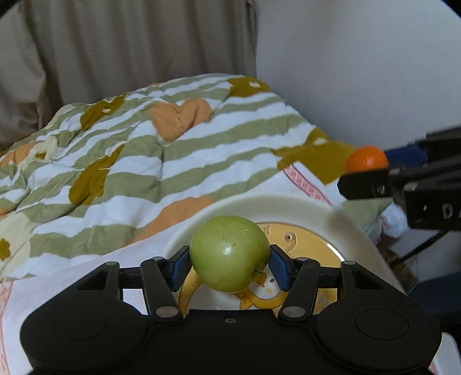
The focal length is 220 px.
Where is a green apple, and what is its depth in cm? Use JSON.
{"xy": [229, 250], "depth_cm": 12.3}
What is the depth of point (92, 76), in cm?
83.7
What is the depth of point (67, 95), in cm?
79.8
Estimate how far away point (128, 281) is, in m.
0.10
